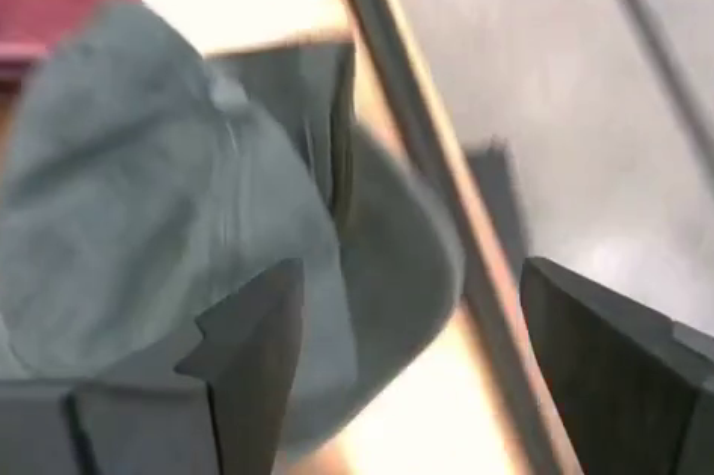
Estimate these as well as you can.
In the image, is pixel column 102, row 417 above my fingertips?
No.
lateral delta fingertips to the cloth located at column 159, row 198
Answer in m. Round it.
Left 0.11 metres.
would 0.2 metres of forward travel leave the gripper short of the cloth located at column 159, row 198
No.
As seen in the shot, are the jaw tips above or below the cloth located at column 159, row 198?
Below.
